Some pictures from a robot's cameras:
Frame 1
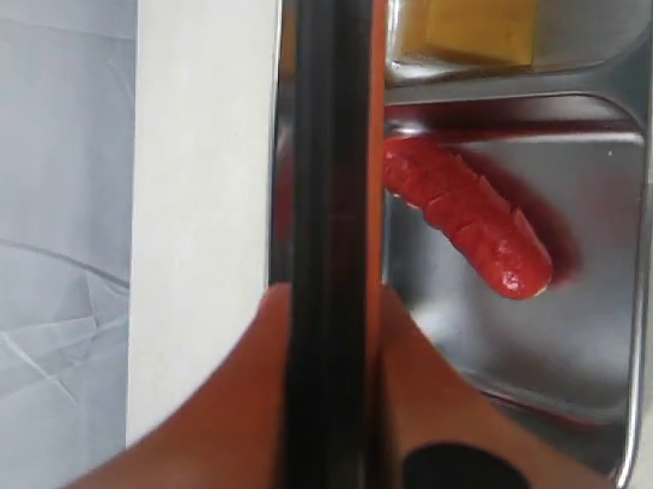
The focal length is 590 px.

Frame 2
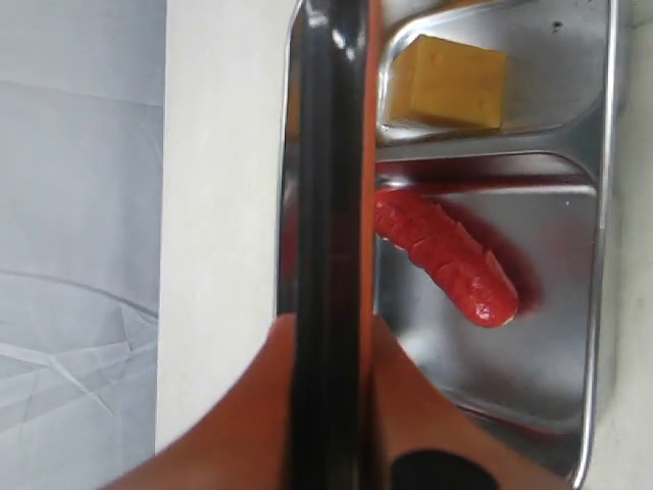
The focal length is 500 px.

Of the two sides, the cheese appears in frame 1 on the right.
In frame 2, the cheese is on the right.
